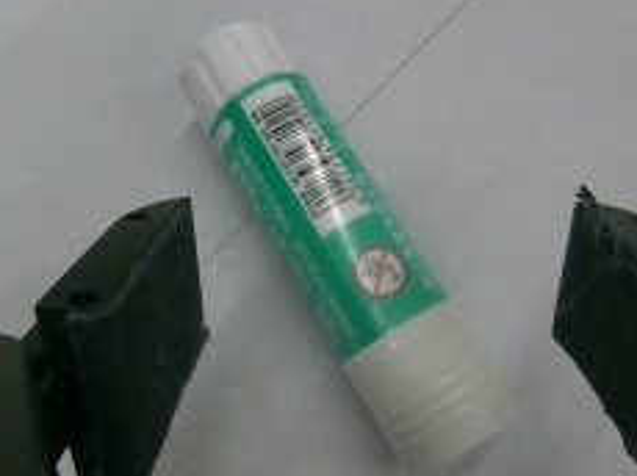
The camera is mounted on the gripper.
[request] Measure the width of the green-and-white cylindrical glue stick from the image.
[reply] 2.1 cm
[request] What's your best estimate of how long the green-and-white cylindrical glue stick is?
Options: 9.4 cm | 4.5 cm
[reply] 9.4 cm
